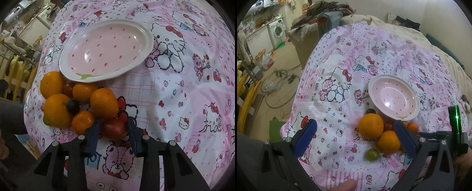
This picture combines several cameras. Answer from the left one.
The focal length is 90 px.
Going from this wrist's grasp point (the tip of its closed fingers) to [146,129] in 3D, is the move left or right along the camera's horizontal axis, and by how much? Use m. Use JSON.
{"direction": "right", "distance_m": 0.043}

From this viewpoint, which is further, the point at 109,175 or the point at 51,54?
the point at 51,54

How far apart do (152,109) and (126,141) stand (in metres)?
0.06

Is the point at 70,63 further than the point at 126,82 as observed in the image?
Yes

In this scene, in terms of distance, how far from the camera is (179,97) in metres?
0.11

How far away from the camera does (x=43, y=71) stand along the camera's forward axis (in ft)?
0.66

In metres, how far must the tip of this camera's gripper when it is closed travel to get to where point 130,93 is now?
0.05

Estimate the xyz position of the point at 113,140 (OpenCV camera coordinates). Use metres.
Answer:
(-0.001, 0.058, 0.115)

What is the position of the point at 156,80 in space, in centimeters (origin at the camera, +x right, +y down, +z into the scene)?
(6.1, -2.4, 11.8)

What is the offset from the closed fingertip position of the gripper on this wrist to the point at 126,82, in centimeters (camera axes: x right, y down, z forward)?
(1.8, -6.0, 1.0)

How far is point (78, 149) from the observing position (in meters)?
0.06

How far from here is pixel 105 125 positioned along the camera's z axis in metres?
0.12

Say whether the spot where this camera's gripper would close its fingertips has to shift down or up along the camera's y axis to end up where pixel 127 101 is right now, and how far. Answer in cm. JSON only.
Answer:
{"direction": "up", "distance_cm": 3.1}

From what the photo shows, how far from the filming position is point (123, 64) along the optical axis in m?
0.15

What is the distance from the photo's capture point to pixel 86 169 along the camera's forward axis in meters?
0.11

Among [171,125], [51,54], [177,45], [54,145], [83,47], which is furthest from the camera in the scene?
[51,54]

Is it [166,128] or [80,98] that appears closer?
[166,128]

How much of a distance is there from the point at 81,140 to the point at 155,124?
3.53 inches

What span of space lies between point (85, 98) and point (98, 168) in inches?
4.40

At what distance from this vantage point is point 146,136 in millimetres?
78

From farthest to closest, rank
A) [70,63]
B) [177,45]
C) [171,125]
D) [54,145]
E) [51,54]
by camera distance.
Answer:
[51,54], [70,63], [177,45], [171,125], [54,145]

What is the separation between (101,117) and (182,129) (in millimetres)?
113

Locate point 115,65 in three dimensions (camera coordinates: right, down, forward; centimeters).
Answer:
(0.3, -5.8, 15.4)

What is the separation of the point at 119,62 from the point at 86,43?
120mm

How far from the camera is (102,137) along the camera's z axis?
4.97 inches

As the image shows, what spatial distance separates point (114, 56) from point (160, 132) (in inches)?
5.91

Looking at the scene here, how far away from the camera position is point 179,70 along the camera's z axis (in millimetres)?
113
